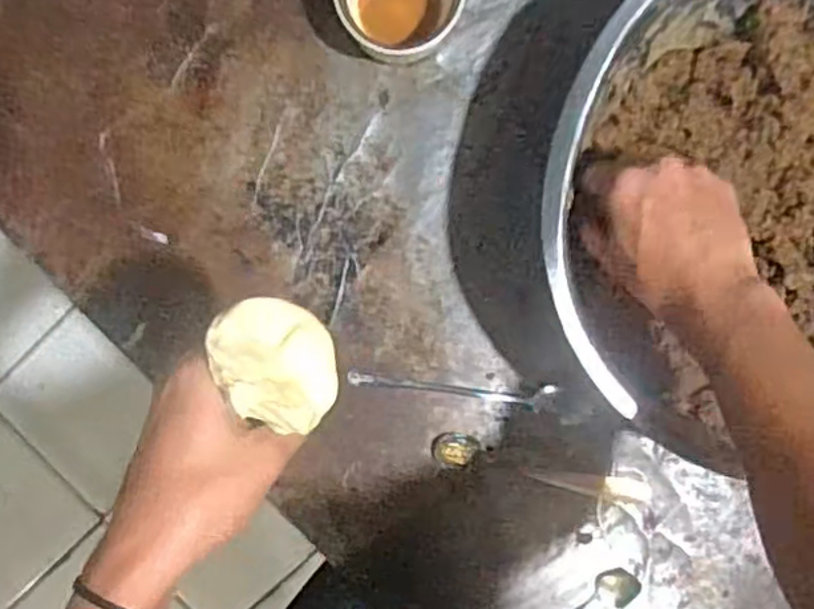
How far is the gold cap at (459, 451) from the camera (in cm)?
65.1
